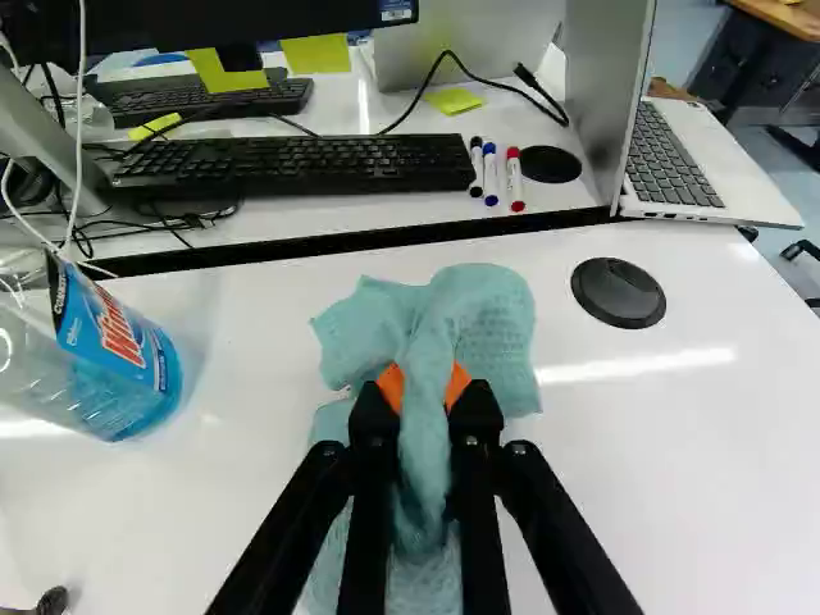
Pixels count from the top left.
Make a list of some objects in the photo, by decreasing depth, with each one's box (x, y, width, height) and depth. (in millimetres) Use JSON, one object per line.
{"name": "yellow sticky note", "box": [424, 87, 60, 28], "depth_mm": 513}
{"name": "silver laptop", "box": [361, 0, 203, 91], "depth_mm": 493}
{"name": "black keyboard", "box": [87, 76, 227, 52], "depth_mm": 489}
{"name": "yellow sticky note", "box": [128, 113, 54, 28], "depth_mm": 439}
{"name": "silver laptop", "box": [562, 0, 241, 228], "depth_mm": 405}
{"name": "whiteboard marker", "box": [483, 142, 15, 64], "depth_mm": 397}
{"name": "whiteboard marker", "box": [506, 147, 19, 66], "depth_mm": 393}
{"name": "black keyboard", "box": [625, 101, 100, 107], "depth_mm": 393}
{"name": "black keyboard", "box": [111, 135, 364, 62], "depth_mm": 377}
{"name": "whiteboard marker", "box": [469, 136, 14, 61], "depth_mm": 373}
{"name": "yellow sticky note", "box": [281, 33, 70, 41], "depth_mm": 369}
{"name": "yellow sticky note", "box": [186, 47, 83, 47], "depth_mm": 343}

